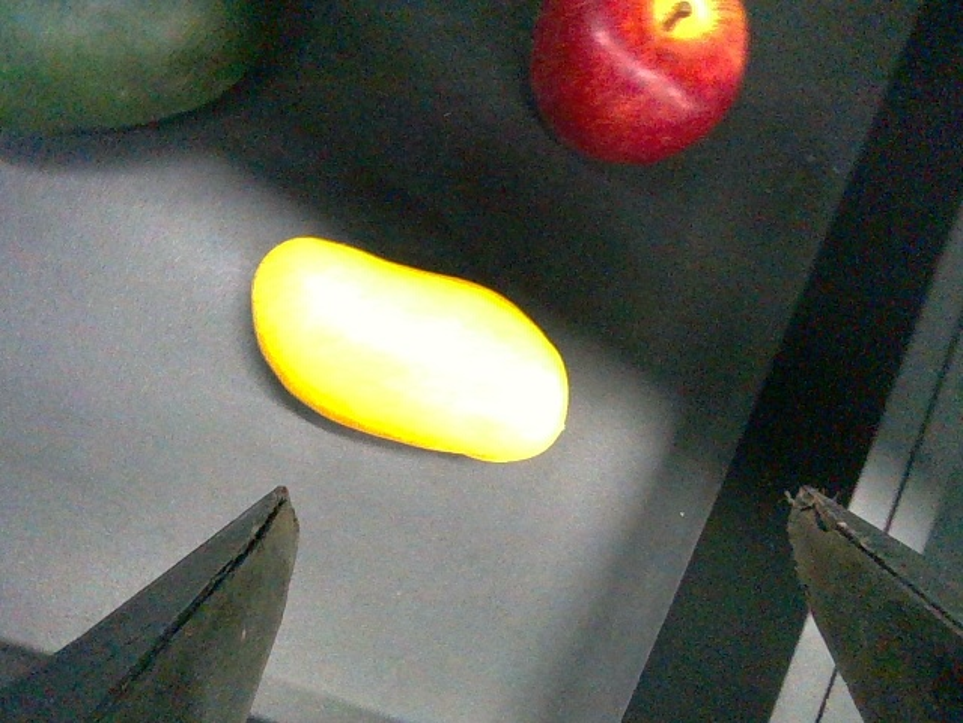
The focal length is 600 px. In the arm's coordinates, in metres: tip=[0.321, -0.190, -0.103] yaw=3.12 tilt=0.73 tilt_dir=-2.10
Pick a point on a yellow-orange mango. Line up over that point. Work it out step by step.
Yellow-orange mango: at (408, 351)
Where the gripper would land: (349, 458)
Error right in the image ≈ 0.007 m
Error up in the image ≈ 0.036 m
Image right, in the arm's axes = (cos(yaw), sin(yaw)) = (cos(3.12), sin(3.12)) = (-1.000, 0.022)
Image up, in the arm's axes = (-sin(yaw), cos(yaw)) = (-0.022, -1.000)
Move = error right * image right + error up * image up = 0.007 * (-1.000, 0.022) + 0.036 * (-0.022, -1.000) = (-0.008, -0.036) m
New position = tip + move = (0.321, -0.190) + (-0.008, -0.036) = (0.313, -0.226) m
Distance to move = sqrt((-0.008)^2 + (-0.036)^2) = 0.037 m
Lined up to begin with (within 0.02 m)? 0.037 >= 0.02, so no
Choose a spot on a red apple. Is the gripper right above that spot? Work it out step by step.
Red apple: at (640, 68)
Where the gripper would land: (349, 458)
Error right in the image ≈ 0.079 m
Error up in the image ≈ 0.138 m
Image right, in the arm's axes = (cos(yaw), sin(yaw)) = (cos(3.12), sin(3.12)) = (-1.000, 0.022)
Image up, in the arm's axes = (-sin(yaw), cos(yaw)) = (-0.022, -1.000)
Move = error right * image right + error up * image up = 0.079 * (-1.000, 0.022) + 0.138 * (-0.022, -1.000) = (-0.082, -0.136) m
New position = tip + move = (0.321, -0.190) + (-0.082, -0.136) = (0.239, -0.326) m
Distance to move = sqrt((-0.082)^2 + (-0.136)^2) = 0.159 m
Lined up (within 0.02 m)? 0.159 >= 0.02, so no
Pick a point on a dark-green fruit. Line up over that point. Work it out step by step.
Dark-green fruit: at (106, 51)
Where the gripper would land: (349, 458)
Error right in the image ≈ -0.085 m
Error up in the image ≈ 0.118 m
Image right, in the arm's axes = (cos(yaw), sin(yaw)) = (cos(3.12), sin(3.12)) = (-1.000, 0.022)
Image up, in the arm's axes = (-sin(yaw), cos(yaw)) = (-0.022, -1.000)
Move = error right * image right + error up * image up = -0.085 * (-1.000, 0.022) + 0.118 * (-0.022, -1.000) = (0.082, -0.120) m
New position = tip + move = (0.321, -0.190) + (0.082, -0.120) = (0.403, -0.310) m
Distance to move = sqrt(0.082^2 + (-0.120)^2) = 0.145 m
Lined up to begin with (within 0.02 m)? 0.145 >= 0.02, so no
